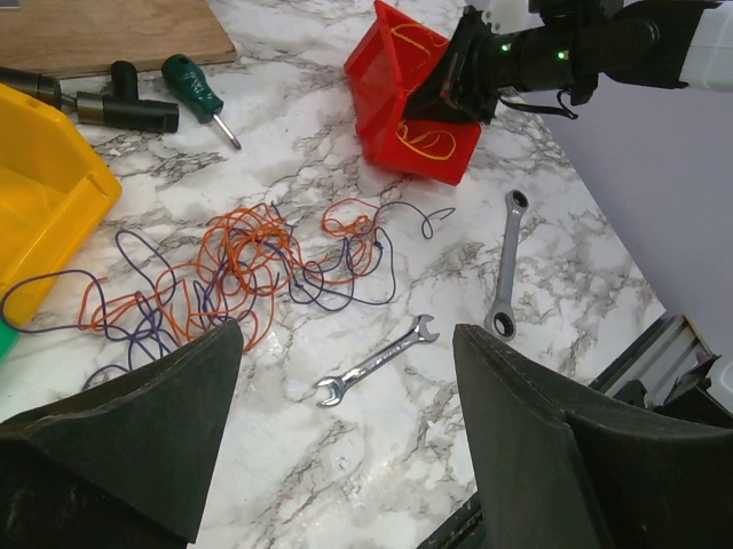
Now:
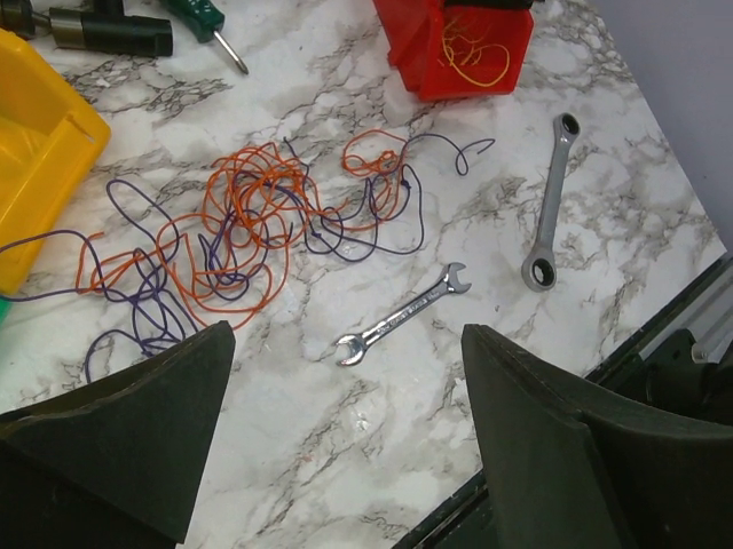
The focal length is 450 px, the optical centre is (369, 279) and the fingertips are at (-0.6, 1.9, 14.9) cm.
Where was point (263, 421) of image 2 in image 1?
[247, 458]
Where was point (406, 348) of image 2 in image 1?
[381, 391]
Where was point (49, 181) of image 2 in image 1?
[67, 228]
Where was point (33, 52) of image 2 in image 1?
[68, 122]
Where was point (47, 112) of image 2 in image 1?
[70, 172]
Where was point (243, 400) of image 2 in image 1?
[228, 438]
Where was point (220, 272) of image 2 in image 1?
[212, 314]
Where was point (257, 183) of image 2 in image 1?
[248, 240]
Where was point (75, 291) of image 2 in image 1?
[77, 327]
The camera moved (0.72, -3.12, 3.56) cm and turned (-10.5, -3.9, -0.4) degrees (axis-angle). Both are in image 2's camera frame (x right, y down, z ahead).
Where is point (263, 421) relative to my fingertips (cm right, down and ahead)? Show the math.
In image 1: (247, 458)
Lens distortion: small
Without the rotation = (247, 458) rotated by (10.5, 3.9, 0.4) degrees = (284, 365)
Parallax in y = 365 − 421 = -56 px
Pixels from centre = 365 − 279 = 86 px
Depth = (focal length × move down − pixels from centre × move ahead) / parallax = (450 × (-3.12) − 86 × 3.56) / (-56) = (-1404 − 306.16) / (-56) = -1710.16 / (-56) = 30.5 cm
Right of the camera = (x − centre x) × depth / focal length = (263 − 369) × 30.5 / 450 = -7.2 cm
Down from the camera = (y − centre y) × depth / focal length = (421 − 279) × 30.5 / 450 = 9.6 cm
Offset = (right, down, depth) − fingertips = (-7.2, 9.6, 30.5) − (-0.6, 1.9, 14.9) = (-6.6, 7.7, 15.6) cm
Between the fingers? no
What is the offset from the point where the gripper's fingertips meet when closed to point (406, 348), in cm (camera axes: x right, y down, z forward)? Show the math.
In image 1: (381, 391)
Lens distortion: small
Without the rotation = (381, 391) rotated by (10.5, 3.9, 0.4) degrees = (411, 307)
Parallax in y = 307 − 348 = -41 px
Pixels from centre = 307 − 279 = 28 px
Depth = (focal length × move down − pixels from centre × move ahead) / parallax = (450 × (-3.12) − 28 × 3.56) / (-41) = (-1404 − 99.68) / (-41) = -1503.68 / (-41) = 36.7 cm
Right of the camera = (x − centre x) × depth / focal length = (406 − 369) × 36.7 / 450 = 3.0 cm
Down from the camera = (y − centre y) × depth / focal length = (348 − 279) × 36.7 / 450 = 5.6 cm
Offset = (right, down, depth) − fingertips = (3.0, 5.6, 36.7) − (-0.6, 1.9, 14.9) = (3.6, 3.7, 21.8) cm
Between the fingers? no
